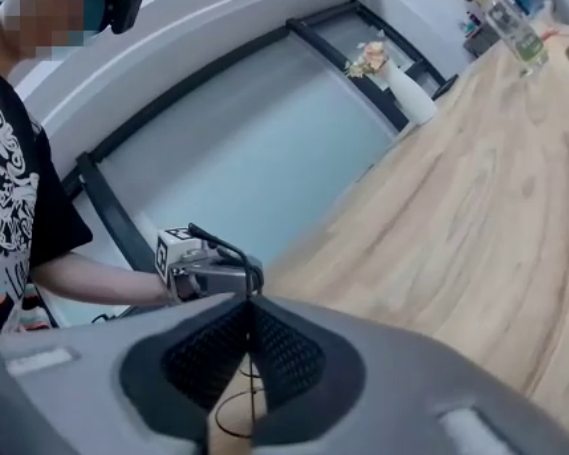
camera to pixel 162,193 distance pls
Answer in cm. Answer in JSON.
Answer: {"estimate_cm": 94.6}
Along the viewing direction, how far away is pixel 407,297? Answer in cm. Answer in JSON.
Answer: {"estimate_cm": 17.8}
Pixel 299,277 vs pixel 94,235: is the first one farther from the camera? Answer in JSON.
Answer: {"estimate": false}
